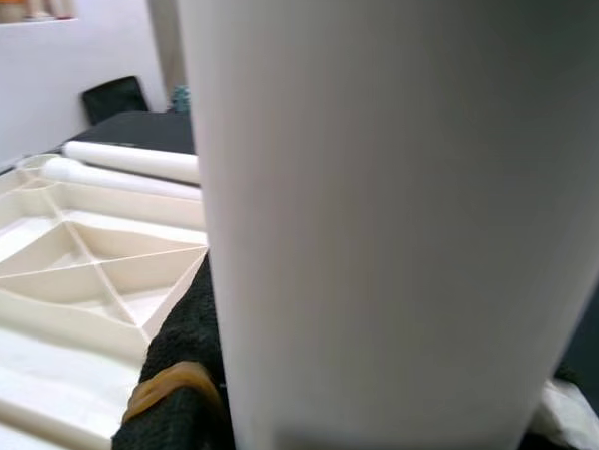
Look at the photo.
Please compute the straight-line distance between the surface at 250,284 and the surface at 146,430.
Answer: ~1.1 inches.
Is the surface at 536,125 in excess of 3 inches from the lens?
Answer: No.
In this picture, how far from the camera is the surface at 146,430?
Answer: ~2.5 inches.
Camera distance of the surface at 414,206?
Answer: ~1.9 inches.
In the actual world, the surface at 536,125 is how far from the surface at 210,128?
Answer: ~1.5 inches.
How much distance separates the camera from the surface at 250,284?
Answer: ~2.3 inches.
